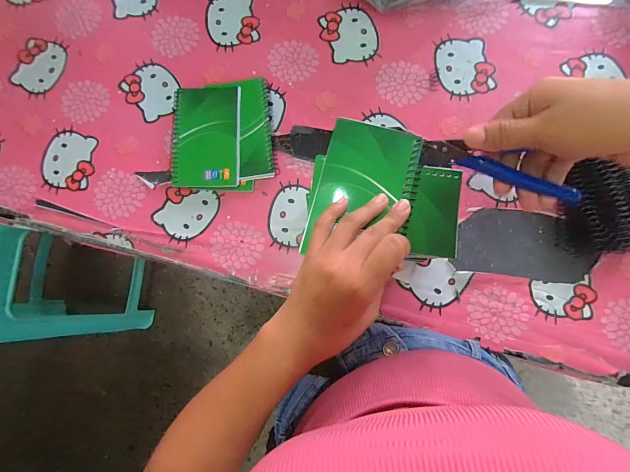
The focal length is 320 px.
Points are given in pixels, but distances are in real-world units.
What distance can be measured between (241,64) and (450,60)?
0.276 m

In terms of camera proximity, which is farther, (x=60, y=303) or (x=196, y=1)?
(x=60, y=303)

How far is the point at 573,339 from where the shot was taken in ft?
1.194

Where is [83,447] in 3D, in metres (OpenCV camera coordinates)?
(-0.887, 0.808, 1.230)

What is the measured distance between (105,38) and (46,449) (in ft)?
4.718

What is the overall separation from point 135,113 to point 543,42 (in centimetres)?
54.2

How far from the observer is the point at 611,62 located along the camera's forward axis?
1.316 ft

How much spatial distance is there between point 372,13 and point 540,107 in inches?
12.07

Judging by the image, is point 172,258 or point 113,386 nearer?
point 172,258

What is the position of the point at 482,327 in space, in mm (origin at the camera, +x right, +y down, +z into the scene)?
(193, 105, 371)

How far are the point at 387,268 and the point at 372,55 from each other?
1.095ft

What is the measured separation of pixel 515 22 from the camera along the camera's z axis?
0.422 m

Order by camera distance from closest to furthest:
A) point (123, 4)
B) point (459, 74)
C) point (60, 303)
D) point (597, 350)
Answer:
point (597, 350) → point (459, 74) → point (123, 4) → point (60, 303)

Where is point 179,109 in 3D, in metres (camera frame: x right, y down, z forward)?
(-0.174, -0.162, 0.411)

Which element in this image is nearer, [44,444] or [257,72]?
[257,72]

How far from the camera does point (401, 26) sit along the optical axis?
1.408ft

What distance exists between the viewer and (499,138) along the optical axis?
0.787ft

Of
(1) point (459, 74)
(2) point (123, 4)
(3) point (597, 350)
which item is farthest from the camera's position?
(2) point (123, 4)

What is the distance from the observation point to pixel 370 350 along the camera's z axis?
34.1cm

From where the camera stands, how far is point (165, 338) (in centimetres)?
125.5

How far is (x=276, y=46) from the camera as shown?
0.433 m

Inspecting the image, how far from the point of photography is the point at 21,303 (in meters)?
1.050

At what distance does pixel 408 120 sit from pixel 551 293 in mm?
268
